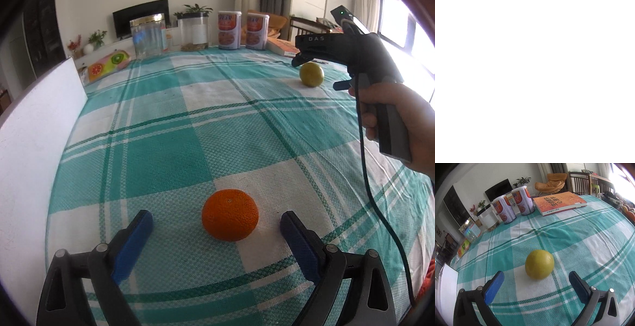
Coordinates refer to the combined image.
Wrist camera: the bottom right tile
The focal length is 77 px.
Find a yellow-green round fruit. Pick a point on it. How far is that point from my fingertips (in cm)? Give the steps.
Where the fingertips would meet: at (536, 270), depth: about 12.9 cm
Yellow-green round fruit: at (539, 264), depth: about 11.1 cm
Forward = object depth - fingertip depth = 11.1 - 12.9 = -1.8 cm
Right of the fingertips: about 0.4 cm
Down from the fingertips: about -1.5 cm
Distance = sqrt(forward^2 + right^2 + down^2) = sqrt((-1.8)^2 + 0.4^2 + (-1.5)^2) = 2.4 cm
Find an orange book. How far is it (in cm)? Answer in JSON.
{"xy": [560, 201], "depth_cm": 24.9}
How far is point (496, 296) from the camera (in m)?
0.134
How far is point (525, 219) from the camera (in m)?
0.276
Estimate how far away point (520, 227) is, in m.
0.254
